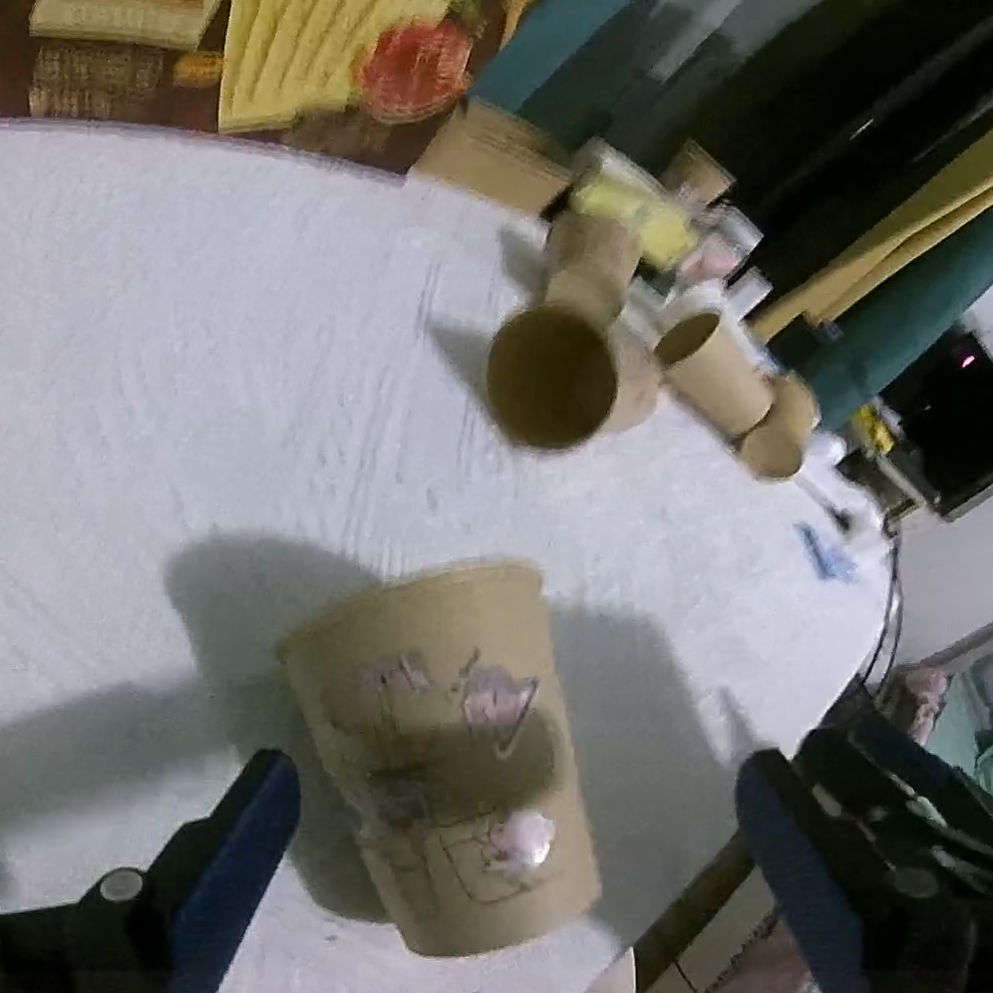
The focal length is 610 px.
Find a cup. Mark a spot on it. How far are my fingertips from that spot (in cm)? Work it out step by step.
Where the fingertips would meet: pixel (514, 747), depth ~ 13.1 cm
Cup: pixel (431, 699), depth ~ 12.4 cm
Ahead = object depth - fingertip depth = 12.4 - 13.1 = -0.7 cm
Right of the fingertips ~ -1.7 cm
Down from the fingertips ~ -1.2 cm
Total distance = sqrt(ahead**2 + right**2 + down**2) = sqrt((-0.7)**2 + (-1.7)**2 + (-1.2)**2) = 2.2 cm
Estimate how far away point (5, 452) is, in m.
0.137
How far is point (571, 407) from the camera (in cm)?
29.6
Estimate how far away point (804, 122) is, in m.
0.839
